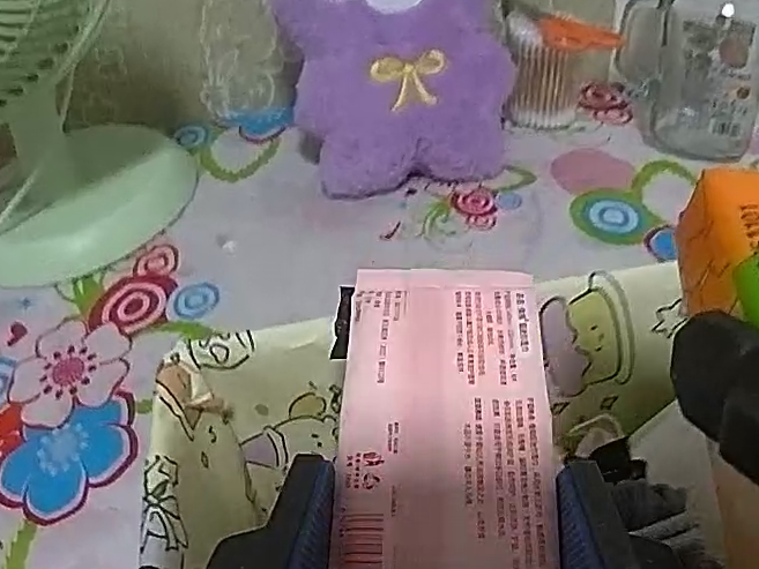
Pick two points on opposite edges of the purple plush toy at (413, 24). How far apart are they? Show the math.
True span ≈ 11.9 cm
Opposite edges: (298, 49), (487, 9)
Span in pixels = √((487 − 298)² + (49 − 9)²) = 193 px
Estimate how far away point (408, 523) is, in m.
0.113
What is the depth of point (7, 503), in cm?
26.5
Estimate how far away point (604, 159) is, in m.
0.466
